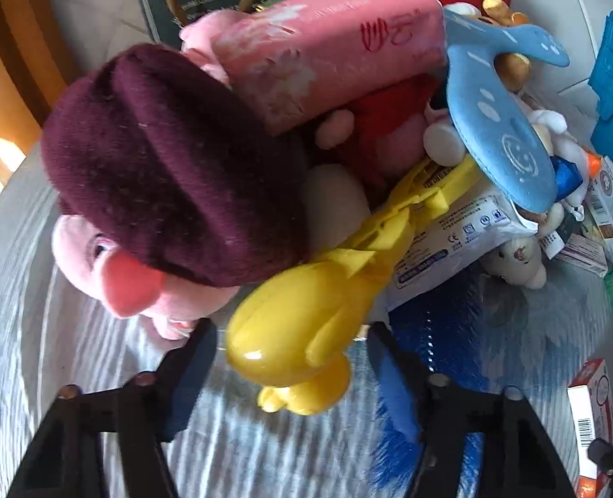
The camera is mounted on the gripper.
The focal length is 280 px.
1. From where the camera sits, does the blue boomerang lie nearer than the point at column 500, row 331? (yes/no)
Yes
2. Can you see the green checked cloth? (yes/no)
No
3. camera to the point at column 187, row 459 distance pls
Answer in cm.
11.6cm
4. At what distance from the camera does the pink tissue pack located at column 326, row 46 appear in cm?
9.3cm
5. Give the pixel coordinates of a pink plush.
column 123, row 263
